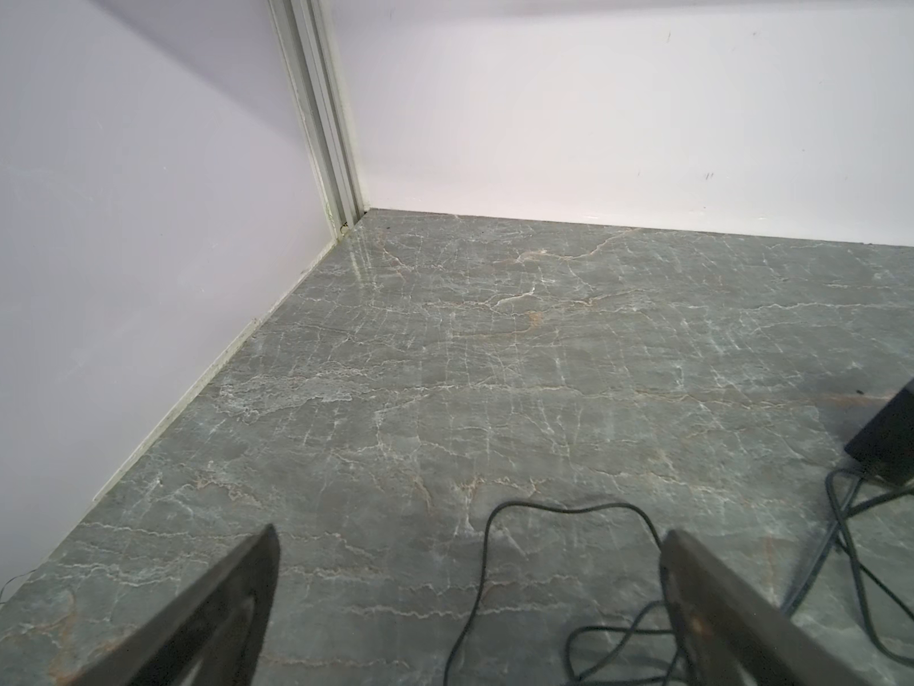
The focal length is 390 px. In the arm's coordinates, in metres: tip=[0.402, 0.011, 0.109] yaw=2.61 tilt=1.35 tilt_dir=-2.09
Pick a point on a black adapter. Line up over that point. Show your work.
Black adapter: pixel (910, 434)
Spot straight below the gripper: (468, 671)
Gap right in the picture ~ 0.214 m
Gap up in the picture ~ 0.072 m
Picture right, in the arm's axes = (cos(yaw), sin(yaw)) = (cos(2.61), sin(2.61)) = (-0.862, 0.507)
Picture up, in the arm's axes = (-sin(yaw), cos(yaw)) = (-0.507, -0.862)
Move = gap right * picture right + gap up * picture up = 0.214 * (-0.862, 0.507) + 0.072 * (-0.507, -0.862) = (-0.221, 0.046) m
Goal = tip + move = (0.402, 0.011) + (-0.221, 0.046) = (0.181, 0.057) m
Distance to move = sqrt((-0.221)**2 + 0.046**2) = 0.226 m
Lined up to begin with (within 0.02 m)? 0.226 >= 0.02, so no
